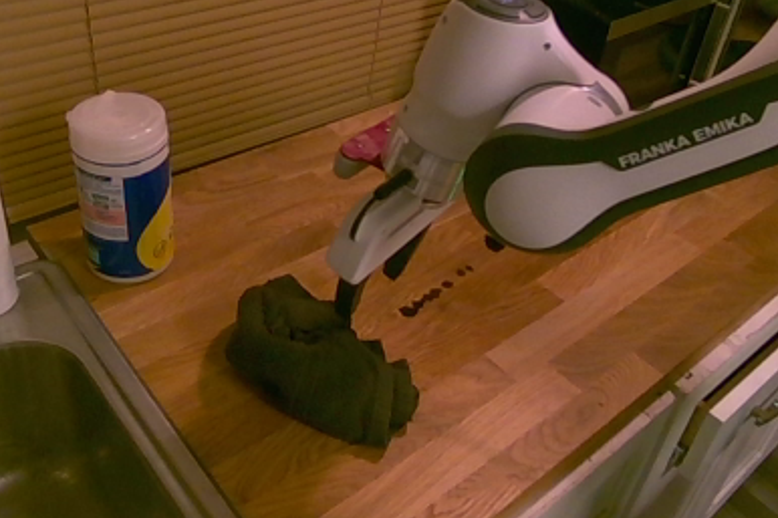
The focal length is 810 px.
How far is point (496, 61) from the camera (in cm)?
60.8
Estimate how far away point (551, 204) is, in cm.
54.3
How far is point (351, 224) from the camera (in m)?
0.676
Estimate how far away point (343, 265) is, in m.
0.693
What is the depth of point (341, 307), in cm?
79.5
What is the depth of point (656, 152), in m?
0.512
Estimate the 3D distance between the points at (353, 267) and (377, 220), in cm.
5.0
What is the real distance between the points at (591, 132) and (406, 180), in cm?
18.7
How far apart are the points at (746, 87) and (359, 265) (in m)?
0.329
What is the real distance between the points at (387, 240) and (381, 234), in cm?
2.8
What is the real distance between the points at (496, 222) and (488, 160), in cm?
4.4
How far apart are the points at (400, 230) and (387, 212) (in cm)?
4.6
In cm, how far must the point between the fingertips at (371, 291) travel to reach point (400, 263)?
4.4
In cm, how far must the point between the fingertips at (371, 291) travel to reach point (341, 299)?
5.4
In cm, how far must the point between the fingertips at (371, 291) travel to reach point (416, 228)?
11.8
